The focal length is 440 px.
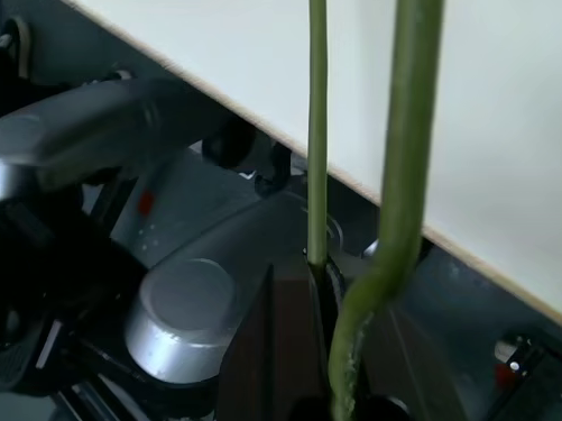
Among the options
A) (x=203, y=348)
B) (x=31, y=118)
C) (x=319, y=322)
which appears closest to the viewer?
(x=319, y=322)

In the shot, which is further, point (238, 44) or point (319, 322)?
point (238, 44)

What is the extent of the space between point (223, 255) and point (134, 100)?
0.250 metres

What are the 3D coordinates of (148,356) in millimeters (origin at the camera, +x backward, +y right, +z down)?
(-285, -87, 96)

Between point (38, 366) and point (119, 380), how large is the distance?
5.5 cm

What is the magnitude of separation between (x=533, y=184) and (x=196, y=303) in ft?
0.700

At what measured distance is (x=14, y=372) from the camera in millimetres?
288

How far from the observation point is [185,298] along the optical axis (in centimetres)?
29.2

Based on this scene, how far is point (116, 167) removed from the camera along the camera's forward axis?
0.457 m

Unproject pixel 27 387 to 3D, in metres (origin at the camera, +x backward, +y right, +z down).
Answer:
(-0.293, -0.175, 0.122)

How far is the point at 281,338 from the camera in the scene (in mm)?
66

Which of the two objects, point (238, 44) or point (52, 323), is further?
point (52, 323)

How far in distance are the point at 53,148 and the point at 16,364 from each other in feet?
0.614

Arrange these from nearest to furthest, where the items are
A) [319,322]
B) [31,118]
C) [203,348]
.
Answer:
1. [319,322]
2. [203,348]
3. [31,118]

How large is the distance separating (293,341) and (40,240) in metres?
0.297

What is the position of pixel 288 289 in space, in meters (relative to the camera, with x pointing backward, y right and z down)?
(-0.077, 0.001, 0.014)

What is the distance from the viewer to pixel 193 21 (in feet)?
0.670

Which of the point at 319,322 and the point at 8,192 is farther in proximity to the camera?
the point at 8,192

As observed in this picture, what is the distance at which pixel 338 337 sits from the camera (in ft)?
0.201

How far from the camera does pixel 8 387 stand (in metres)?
0.289

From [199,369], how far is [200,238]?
99mm

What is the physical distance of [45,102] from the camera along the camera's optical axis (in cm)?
41.9

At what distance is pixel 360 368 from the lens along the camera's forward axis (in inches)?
2.42
